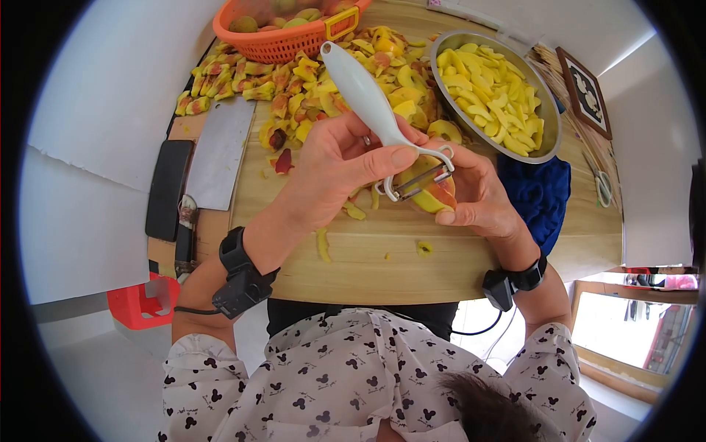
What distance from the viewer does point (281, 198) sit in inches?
7.19

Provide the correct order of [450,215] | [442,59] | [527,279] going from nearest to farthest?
1. [450,215]
2. [527,279]
3. [442,59]

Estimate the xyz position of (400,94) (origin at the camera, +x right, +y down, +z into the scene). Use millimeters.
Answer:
(46, -152, 253)

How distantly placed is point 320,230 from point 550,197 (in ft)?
1.125

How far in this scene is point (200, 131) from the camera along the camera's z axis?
0.279 m

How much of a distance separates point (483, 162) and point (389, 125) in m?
0.108

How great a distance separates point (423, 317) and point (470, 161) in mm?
379

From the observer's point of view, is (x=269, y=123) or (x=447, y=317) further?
(x=447, y=317)

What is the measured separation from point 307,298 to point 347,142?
197mm

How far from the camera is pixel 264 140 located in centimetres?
26.9

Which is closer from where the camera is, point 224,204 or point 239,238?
point 239,238

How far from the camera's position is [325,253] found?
0.278m

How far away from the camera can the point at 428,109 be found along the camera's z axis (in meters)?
0.268

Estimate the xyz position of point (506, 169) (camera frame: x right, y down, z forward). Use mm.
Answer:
(211, -68, 281)

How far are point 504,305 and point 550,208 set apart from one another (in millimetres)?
166

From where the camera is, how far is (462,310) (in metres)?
1.041

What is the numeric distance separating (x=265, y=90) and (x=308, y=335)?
1.247 ft

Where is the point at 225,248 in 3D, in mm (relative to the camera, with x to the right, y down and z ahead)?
(-139, 32, 196)

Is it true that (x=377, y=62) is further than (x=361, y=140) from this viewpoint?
Yes

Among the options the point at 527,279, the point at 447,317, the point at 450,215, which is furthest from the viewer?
the point at 447,317

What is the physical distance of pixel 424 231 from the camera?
0.289 metres

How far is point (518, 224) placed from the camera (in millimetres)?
217

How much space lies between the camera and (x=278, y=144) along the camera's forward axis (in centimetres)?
27.6
